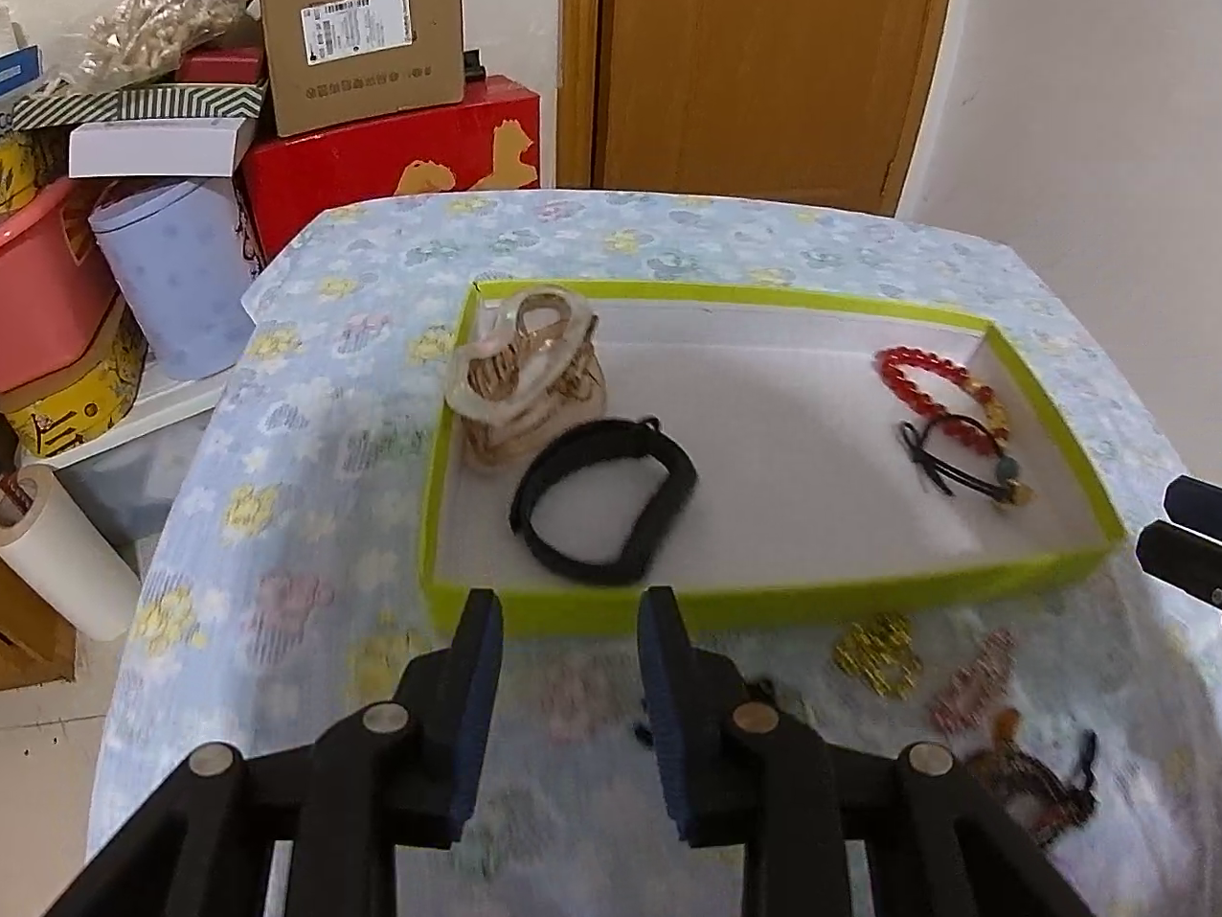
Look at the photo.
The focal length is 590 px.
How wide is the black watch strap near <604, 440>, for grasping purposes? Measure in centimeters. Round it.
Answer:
5
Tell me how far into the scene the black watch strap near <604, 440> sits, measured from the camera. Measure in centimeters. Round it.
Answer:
21
